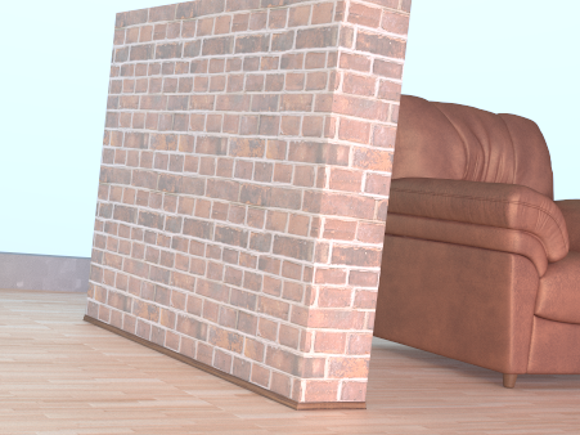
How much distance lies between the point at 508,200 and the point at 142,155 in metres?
1.17

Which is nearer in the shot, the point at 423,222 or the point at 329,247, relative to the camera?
the point at 329,247

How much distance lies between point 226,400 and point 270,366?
0.16 metres

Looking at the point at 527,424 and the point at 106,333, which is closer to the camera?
the point at 527,424

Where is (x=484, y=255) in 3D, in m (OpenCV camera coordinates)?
(0.60, 0.12, 3.49)

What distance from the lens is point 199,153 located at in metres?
3.34

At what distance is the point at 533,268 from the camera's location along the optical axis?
3.44m

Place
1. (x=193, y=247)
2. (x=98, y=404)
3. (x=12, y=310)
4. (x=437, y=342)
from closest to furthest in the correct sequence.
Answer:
(x=98, y=404) < (x=193, y=247) < (x=437, y=342) < (x=12, y=310)

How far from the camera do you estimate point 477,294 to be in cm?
352

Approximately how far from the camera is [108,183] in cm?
390

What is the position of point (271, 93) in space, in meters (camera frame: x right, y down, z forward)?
(-0.05, -0.32, 3.01)

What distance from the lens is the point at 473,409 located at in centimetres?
303

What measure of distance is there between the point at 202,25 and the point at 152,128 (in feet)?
1.35

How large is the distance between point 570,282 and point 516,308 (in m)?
0.22

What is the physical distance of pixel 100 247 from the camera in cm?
391

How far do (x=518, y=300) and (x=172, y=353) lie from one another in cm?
105

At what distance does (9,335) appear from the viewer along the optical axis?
3.48 m

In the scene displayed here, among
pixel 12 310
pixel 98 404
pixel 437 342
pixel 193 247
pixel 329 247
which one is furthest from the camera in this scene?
pixel 12 310

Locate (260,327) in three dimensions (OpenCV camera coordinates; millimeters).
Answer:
(-76, 286, 2965)

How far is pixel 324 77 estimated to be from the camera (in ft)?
9.19

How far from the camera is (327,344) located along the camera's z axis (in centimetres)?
281

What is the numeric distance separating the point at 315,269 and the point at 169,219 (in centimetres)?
83
